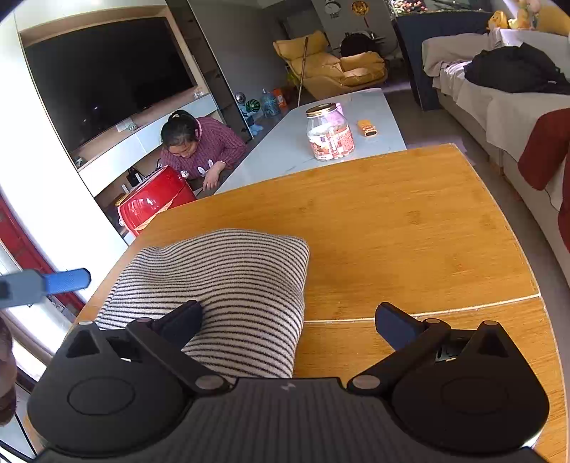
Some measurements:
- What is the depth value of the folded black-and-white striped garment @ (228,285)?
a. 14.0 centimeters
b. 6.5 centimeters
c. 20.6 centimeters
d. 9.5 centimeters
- a
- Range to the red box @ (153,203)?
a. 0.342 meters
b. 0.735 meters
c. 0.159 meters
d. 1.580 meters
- b
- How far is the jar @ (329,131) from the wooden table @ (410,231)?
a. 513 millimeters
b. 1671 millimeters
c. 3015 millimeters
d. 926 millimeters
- a
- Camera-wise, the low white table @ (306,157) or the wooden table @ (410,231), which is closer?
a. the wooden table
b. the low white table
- a
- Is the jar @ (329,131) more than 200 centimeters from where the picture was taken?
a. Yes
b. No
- b
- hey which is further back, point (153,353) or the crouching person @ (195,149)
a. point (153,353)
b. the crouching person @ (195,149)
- b
